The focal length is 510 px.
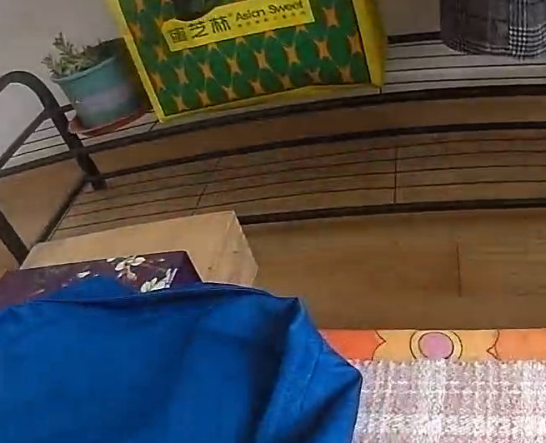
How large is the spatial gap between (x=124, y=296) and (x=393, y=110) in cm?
84.0

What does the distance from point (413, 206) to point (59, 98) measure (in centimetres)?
82.9

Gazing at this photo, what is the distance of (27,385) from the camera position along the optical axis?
0.893 ft

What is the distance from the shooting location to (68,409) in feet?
0.819

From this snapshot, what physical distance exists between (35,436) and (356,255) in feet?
1.966

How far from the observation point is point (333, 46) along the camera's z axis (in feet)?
2.038

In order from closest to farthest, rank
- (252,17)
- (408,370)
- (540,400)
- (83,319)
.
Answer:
1. (540,400)
2. (408,370)
3. (83,319)
4. (252,17)

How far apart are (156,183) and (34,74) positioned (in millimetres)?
419

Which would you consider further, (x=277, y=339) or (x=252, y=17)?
(x=252, y=17)

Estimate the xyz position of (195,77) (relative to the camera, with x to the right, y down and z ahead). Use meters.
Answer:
(-0.105, -0.204, 0.697)

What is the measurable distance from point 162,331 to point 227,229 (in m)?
0.451

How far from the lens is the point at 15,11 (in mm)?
977

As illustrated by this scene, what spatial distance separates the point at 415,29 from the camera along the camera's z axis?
2.743ft

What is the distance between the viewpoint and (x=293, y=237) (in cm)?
84.6

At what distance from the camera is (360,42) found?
2.002 ft

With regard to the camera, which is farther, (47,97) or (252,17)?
(47,97)

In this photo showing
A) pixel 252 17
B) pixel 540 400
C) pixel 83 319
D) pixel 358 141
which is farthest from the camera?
pixel 358 141

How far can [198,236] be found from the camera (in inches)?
28.46

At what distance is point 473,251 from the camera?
717 millimetres

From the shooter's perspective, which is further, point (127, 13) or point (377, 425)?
point (127, 13)

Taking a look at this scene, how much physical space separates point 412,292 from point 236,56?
1.306ft

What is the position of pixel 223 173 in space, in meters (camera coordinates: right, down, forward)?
(-0.097, -0.097, 1.029)

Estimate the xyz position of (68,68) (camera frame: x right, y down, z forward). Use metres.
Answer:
(-0.335, -0.271, 0.795)
